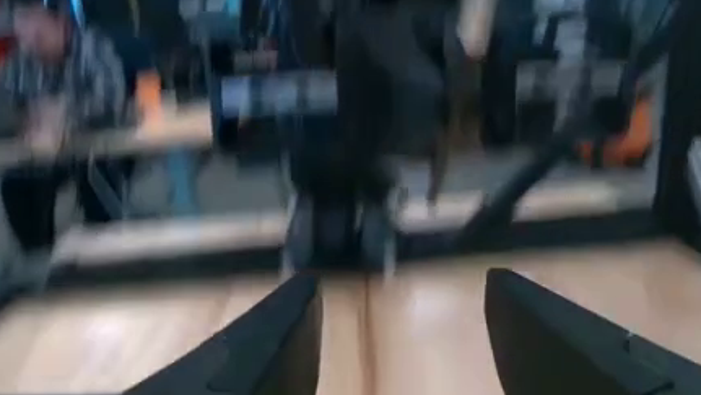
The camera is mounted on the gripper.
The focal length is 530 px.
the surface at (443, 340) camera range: 43.0 centimetres
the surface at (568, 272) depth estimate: 51.0 centimetres
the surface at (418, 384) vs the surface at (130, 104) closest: the surface at (418, 384)
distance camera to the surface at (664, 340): 40.0 centimetres
